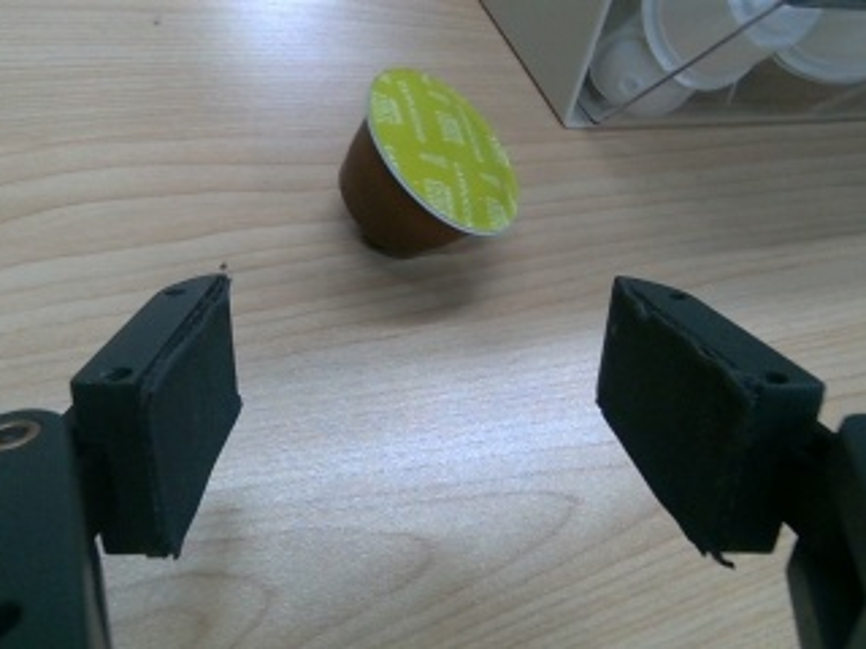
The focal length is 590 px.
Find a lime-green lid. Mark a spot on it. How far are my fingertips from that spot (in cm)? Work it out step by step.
Where the fingertips would meet: pixel (434, 335), depth ≈ 11.2 cm
Lime-green lid: pixel (439, 147), depth ≈ 15.7 cm
Forward = object depth − fingertip depth = 15.7 − 11.2 = 4.5 cm
Right of the fingertips ≈ 0.6 cm
Down from the fingertips ≈ -4.9 cm
Distance = √(forward² + right² + down²) = √(4.5² + 0.6² + (-4.9)²) = 6.7 cm
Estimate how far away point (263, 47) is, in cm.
22.7
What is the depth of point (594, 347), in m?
0.17
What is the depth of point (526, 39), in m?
0.25
